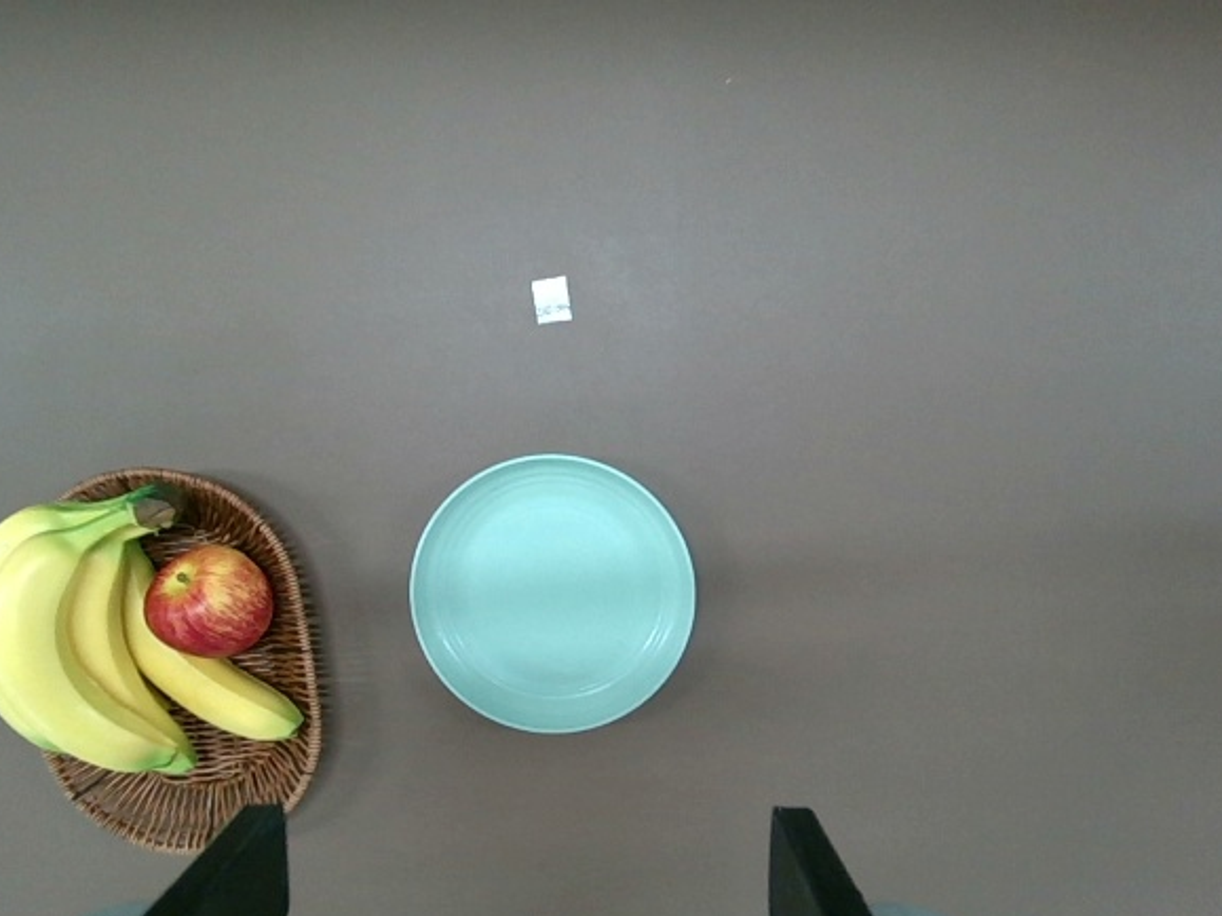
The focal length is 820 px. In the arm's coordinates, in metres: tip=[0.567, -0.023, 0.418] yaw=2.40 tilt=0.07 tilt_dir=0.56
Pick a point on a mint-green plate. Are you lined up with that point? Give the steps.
Mint-green plate: pixel (549, 568)
Where the gripper would land: (580, 510)
Error right in the picture ≈ -0.022 m
Error up in the picture ≈ -0.042 m
Picture right, in the arm's axes = (cos(yaw), sin(yaw)) = (cos(2.40), sin(2.40)) = (-0.737, 0.675)
Picture up, in the arm's axes = (-sin(yaw), cos(yaw)) = (-0.675, -0.737)
Move = error right × picture right + error up × picture up = -0.022 × (-0.737, 0.675) + (-0.042) × (-0.675, -0.737) = (0.045, 0.016) m
New position = tip + move = (0.567, -0.023) + (0.045, 0.016) = (0.612, -0.007) m
Length of the move = √(0.045² + 0.016²) = 0.048 m
Lined up (within 0.02 m)? 0.048 ≥ 0.02, so no
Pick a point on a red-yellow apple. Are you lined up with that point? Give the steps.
Red-yellow apple: pixel (207, 602)
Where the gripper would land: (580, 510)
Error right in the picture ≈ -0.238 m
Error up in the picture ≈ -0.045 m
Picture right, in the arm's axes = (cos(yaw), sin(yaw)) = (cos(2.40), sin(2.40)) = (-0.737, 0.675)
Picture up, in the arm's axes = (-sin(yaw), cos(yaw)) = (-0.675, -0.737)
Move = error right × picture right + error up × picture up = -0.238 × (-0.737, 0.675) + (-0.045) × (-0.675, -0.737) = (0.206, -0.127) m
New position = tip + move = (0.567, -0.023) + (0.206, -0.127) = (0.773, -0.150) m
Length of the move = √(0.206² + (-0.127)²) = 0.242 m
Lined up (within 0.02 m)? 0.242 ≥ 0.02, so no
